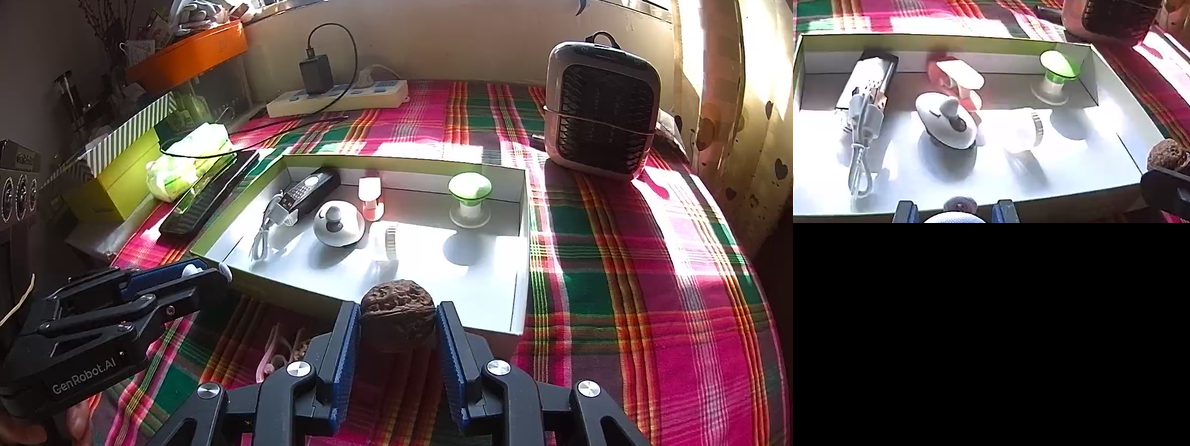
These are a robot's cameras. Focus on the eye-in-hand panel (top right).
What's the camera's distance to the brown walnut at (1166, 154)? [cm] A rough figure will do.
15cm.
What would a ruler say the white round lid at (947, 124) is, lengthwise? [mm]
46mm.
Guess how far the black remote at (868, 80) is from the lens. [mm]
225mm.
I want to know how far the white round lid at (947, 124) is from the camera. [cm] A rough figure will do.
21cm.
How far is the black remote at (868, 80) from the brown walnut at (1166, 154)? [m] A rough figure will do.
0.18m.
